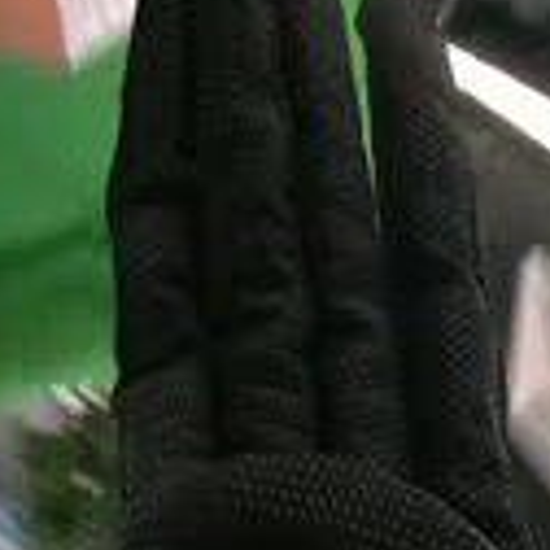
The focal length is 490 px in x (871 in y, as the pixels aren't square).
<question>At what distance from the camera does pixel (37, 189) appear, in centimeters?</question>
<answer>Estimated at 137.0cm.</answer>
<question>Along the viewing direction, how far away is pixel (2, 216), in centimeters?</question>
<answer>The camera is 136.7cm from pixel (2, 216).</answer>
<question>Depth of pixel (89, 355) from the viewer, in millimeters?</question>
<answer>I'd estimate 1415mm.</answer>
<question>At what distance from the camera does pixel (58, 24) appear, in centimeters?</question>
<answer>66.9cm.</answer>
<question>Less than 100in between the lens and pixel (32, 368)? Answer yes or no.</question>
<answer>yes</answer>
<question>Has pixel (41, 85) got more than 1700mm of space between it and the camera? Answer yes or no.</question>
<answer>no</answer>
